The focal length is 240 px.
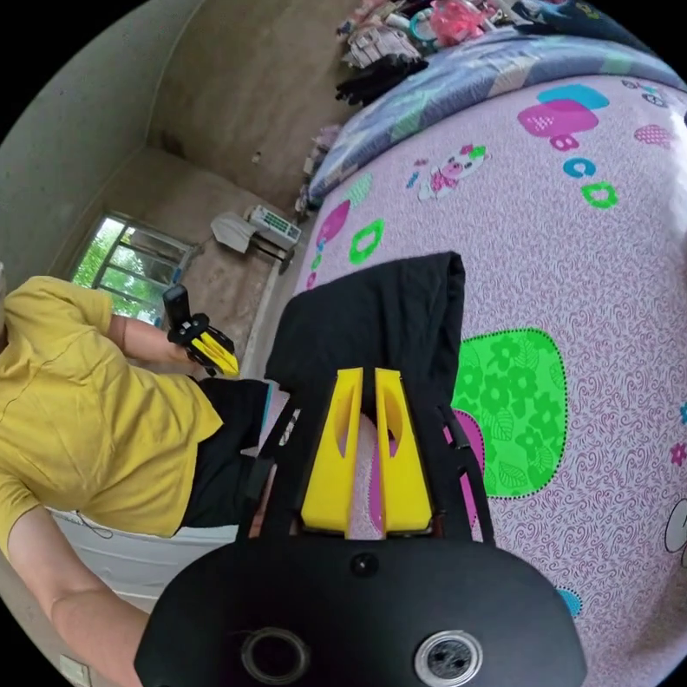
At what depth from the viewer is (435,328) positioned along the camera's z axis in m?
0.226

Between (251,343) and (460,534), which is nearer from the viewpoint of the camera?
(460,534)

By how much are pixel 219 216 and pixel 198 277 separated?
696 millimetres

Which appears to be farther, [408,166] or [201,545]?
[201,545]

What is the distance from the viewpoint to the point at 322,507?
58 mm

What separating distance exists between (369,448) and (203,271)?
110.94 inches

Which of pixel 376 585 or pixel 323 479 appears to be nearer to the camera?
pixel 376 585

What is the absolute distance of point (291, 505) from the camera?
58 mm

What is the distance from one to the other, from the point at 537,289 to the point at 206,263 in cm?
295.9

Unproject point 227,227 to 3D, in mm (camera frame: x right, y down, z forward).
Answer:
(-1215, -1234, 2304)

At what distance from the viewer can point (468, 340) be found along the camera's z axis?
0.696 ft

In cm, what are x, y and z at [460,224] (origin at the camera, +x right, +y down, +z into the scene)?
(14.1, -15.2, 26.8)

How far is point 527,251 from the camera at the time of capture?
18.9 centimetres

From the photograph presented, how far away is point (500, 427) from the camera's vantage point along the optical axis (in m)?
0.162

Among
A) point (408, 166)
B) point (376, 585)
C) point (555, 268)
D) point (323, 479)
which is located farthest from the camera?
point (408, 166)

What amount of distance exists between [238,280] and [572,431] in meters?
2.953

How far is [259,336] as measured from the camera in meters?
2.665

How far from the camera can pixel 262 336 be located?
2.603 metres

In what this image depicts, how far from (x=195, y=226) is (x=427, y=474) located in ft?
10.721

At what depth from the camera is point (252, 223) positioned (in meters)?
2.522

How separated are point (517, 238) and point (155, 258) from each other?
320.2 cm

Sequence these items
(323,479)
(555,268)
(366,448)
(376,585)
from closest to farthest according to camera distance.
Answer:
(376,585) → (323,479) → (555,268) → (366,448)

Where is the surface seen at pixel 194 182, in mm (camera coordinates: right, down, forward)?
(-1880, -2073, 2442)
